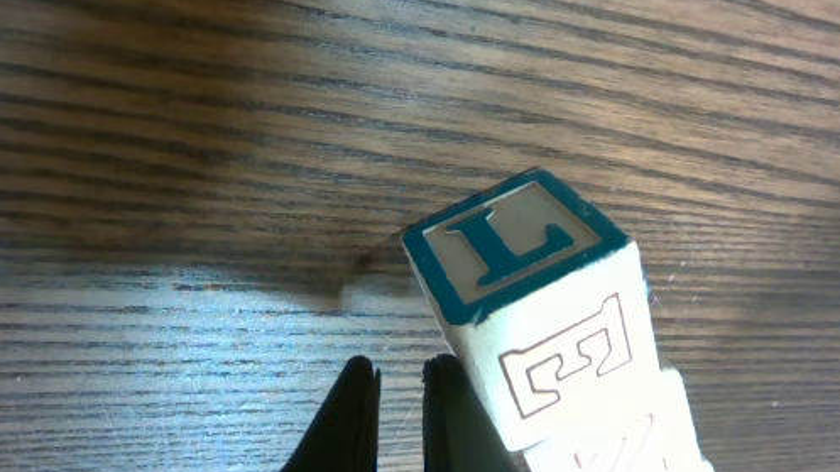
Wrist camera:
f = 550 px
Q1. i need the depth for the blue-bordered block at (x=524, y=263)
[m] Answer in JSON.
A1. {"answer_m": 0.082}

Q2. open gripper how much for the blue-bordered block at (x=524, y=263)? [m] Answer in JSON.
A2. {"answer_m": 0.030}

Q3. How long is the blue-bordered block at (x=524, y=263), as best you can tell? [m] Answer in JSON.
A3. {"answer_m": 0.042}

